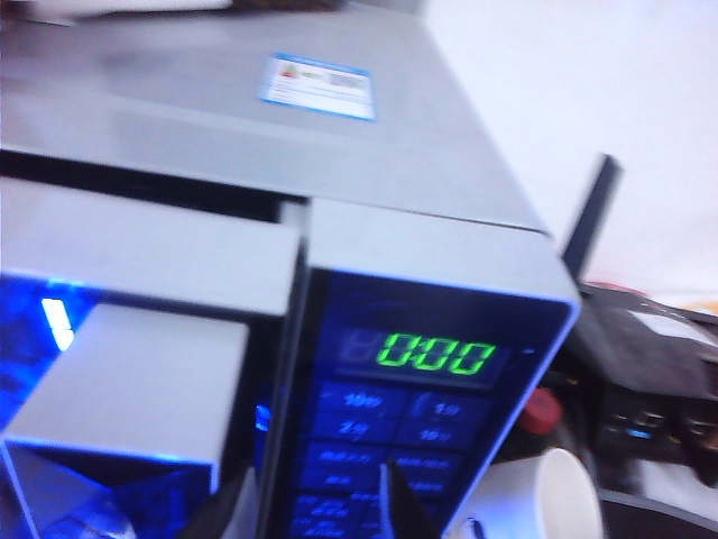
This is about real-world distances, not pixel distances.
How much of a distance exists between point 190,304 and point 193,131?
0.249 feet

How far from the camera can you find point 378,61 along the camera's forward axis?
0.27 meters

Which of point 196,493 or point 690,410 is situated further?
point 690,410

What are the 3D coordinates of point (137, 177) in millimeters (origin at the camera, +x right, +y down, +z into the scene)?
(-62, -25, 140)

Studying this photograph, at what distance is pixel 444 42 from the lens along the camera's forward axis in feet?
1.58

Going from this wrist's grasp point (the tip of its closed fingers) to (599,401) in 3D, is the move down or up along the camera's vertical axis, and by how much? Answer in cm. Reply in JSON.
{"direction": "down", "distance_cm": 5.8}

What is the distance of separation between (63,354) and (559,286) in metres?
0.12

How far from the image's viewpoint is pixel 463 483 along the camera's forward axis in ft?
0.61

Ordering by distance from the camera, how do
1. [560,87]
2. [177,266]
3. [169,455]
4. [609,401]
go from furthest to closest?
[560,87], [609,401], [177,266], [169,455]

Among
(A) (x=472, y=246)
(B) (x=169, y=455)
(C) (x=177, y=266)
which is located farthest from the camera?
(A) (x=472, y=246)

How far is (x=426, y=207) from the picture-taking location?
15.5 centimetres

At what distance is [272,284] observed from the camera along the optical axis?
116 millimetres

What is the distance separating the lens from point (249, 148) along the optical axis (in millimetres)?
161

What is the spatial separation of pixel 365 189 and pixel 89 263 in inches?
3.08

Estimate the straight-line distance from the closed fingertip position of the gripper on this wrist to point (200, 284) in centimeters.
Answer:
4.6

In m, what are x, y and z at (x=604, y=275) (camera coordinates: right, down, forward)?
(0.295, 0.010, 0.633)

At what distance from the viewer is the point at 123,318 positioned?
10.5cm

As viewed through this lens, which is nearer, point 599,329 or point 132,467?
point 132,467

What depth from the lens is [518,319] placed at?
136 mm

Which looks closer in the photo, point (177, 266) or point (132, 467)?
point (132, 467)

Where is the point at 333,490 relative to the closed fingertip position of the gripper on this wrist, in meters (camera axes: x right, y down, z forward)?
(-0.002, 0.043, 0.088)

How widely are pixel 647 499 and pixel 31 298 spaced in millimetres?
401

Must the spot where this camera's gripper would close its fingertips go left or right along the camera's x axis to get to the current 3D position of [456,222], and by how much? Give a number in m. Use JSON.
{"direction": "right", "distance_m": 0.036}

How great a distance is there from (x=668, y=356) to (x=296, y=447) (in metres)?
0.35

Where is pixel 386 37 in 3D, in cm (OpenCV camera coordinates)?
(1.3, -13.9, 30.9)

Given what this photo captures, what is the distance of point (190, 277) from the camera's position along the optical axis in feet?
0.37

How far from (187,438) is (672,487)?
0.40m
